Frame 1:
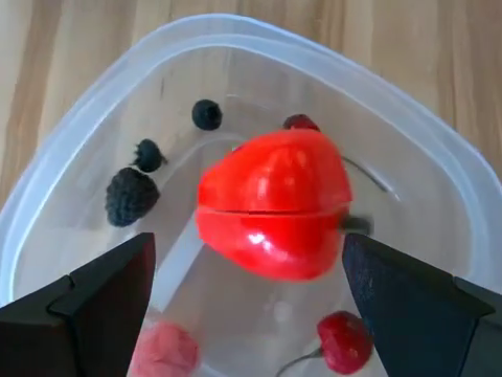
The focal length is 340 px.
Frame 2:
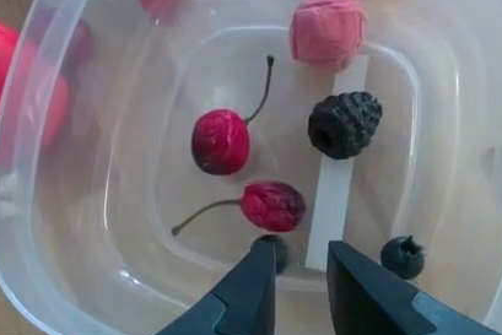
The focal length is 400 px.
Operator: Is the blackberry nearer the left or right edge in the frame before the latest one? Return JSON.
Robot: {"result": "left"}
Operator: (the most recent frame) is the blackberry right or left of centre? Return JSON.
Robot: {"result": "right"}
